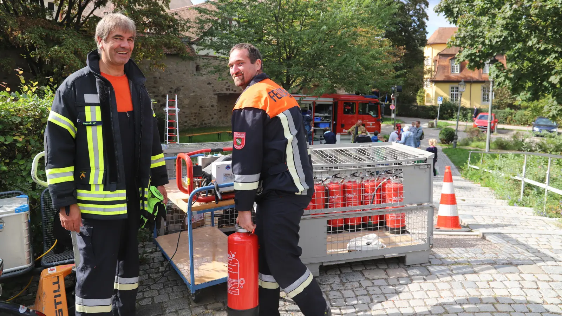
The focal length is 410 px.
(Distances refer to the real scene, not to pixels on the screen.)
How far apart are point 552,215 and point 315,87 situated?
1292 cm

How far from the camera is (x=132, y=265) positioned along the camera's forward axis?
296 centimetres

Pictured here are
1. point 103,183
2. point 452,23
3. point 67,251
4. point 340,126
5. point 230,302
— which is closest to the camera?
point 103,183

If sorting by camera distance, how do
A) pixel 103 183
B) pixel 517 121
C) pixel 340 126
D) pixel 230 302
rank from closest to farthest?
pixel 103 183 < pixel 230 302 < pixel 340 126 < pixel 517 121

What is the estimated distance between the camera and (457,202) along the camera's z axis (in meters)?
8.49

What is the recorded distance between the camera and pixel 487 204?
8352 mm

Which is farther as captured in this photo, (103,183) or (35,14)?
(35,14)

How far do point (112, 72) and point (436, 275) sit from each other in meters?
3.61

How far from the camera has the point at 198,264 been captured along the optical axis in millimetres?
3969

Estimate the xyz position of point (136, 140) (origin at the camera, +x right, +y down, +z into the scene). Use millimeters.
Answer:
(-993, -122, 2801)

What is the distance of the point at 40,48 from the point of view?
47.2 feet

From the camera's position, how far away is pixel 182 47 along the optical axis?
1738 centimetres

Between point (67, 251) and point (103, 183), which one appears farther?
point (67, 251)

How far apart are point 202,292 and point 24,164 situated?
2.11m

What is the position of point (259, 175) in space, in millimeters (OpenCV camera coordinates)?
(-152, 123, 2820)

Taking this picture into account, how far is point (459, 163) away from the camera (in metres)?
15.8

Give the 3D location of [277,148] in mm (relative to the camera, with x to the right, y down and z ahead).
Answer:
(-23, -67, 2828)

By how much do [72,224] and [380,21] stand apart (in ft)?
63.4

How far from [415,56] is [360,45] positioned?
92.2 ft

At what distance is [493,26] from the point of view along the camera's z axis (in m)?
12.5

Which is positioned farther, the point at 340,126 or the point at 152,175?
the point at 340,126

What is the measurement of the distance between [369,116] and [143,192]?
20647 mm

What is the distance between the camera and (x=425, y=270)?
14.3 ft
